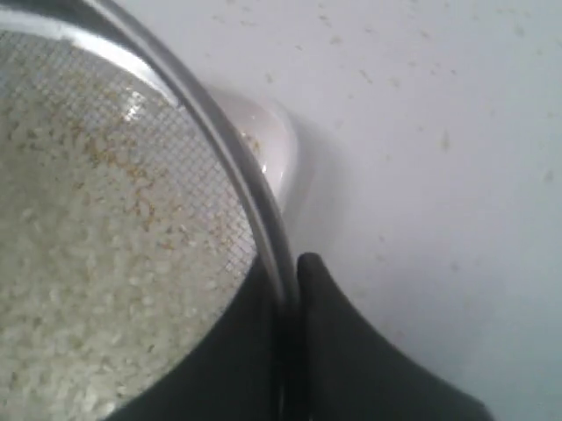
distance from camera to the tray at [277, 145]: 19.6 cm
the spot at pixel [443, 189] distance from the tray at [277, 145]: 7.6 cm
measured distance the spot at pixel [136, 135] to the spot at pixel [219, 332]: 6.9 cm
the spot at pixel [136, 135] z distance from camera: 12.9 cm
3D dist the spot at pixel [404, 288] to the spot at pixel [24, 381]: 14.4 cm
depth reading for the spot at pixel [465, 74]: 19.7 cm
